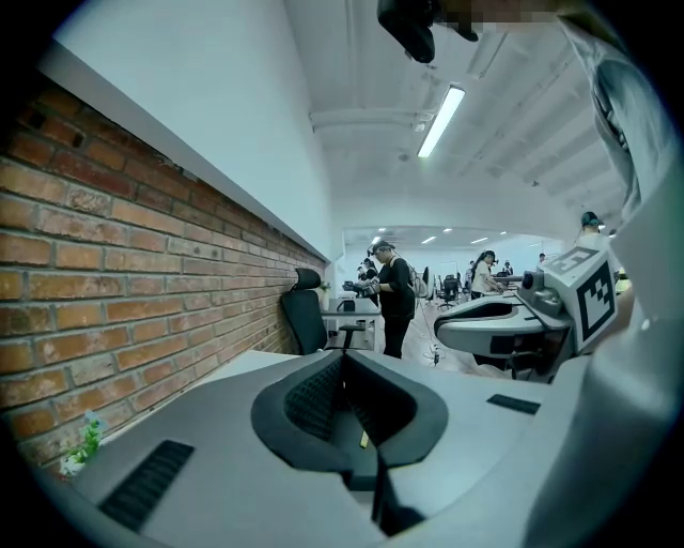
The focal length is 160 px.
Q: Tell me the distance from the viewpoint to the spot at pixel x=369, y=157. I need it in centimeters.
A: 264.7 cm
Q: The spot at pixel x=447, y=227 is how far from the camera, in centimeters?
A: 323.6 cm
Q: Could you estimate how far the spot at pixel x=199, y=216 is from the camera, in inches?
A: 17.9 in
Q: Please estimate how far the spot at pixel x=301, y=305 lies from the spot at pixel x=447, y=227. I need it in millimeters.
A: 3579 mm
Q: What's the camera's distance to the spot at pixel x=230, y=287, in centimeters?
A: 63.5 cm
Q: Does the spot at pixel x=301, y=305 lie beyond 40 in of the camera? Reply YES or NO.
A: YES
